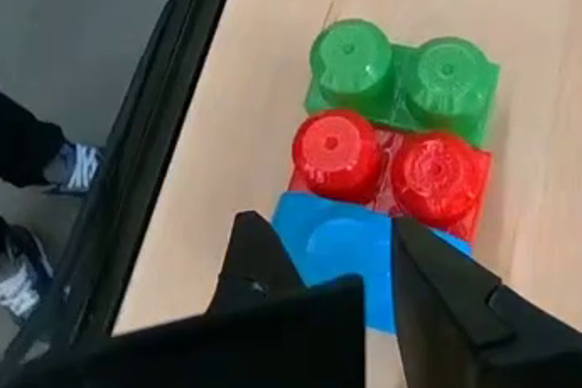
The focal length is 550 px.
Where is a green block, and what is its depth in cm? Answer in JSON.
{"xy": [420, 90], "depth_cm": 16.3}
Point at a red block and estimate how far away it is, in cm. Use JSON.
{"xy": [409, 174], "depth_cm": 15.4}
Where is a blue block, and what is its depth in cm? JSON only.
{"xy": [333, 233], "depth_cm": 14.3}
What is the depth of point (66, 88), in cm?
98.2
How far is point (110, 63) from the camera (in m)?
0.987
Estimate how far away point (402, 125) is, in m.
0.173
